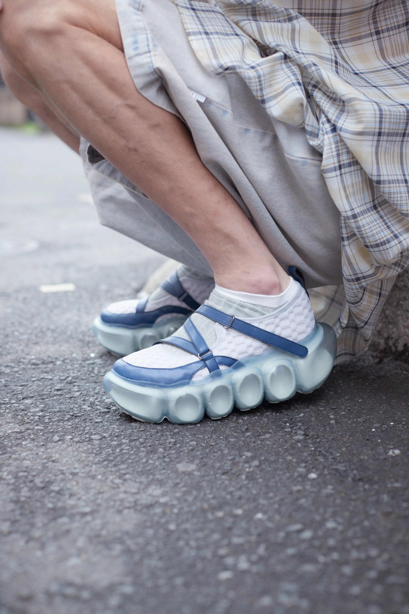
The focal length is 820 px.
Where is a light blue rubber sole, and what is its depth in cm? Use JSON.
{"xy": [230, 384], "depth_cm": 101.7}
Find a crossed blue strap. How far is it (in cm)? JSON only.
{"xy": [229, 323], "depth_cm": 102.0}
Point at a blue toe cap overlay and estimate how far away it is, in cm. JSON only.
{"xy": [165, 373], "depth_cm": 100.2}
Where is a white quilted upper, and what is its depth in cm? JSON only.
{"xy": [233, 340], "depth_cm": 102.3}
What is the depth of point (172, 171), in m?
1.015
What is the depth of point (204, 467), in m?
0.926
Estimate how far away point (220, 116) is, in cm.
101.4
